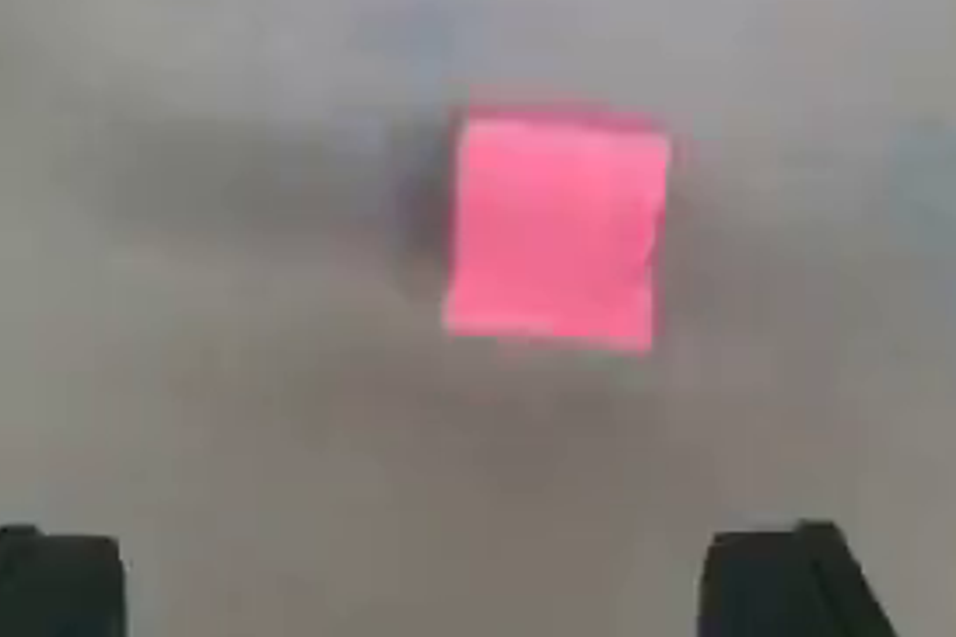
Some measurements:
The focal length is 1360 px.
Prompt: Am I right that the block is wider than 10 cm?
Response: no

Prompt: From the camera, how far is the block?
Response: about 38.8 cm

